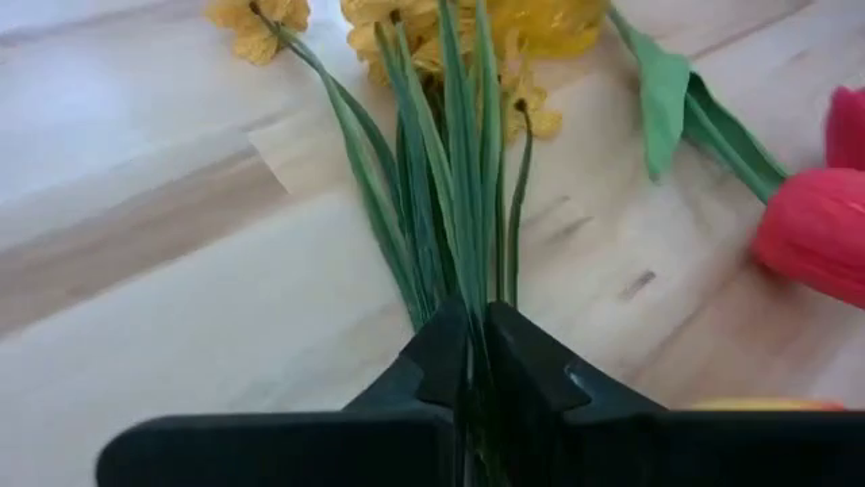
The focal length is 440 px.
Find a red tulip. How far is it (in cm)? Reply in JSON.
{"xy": [808, 242], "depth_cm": 12.1}
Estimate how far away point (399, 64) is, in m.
0.153
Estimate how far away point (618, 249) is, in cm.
13.5
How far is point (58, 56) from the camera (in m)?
0.150
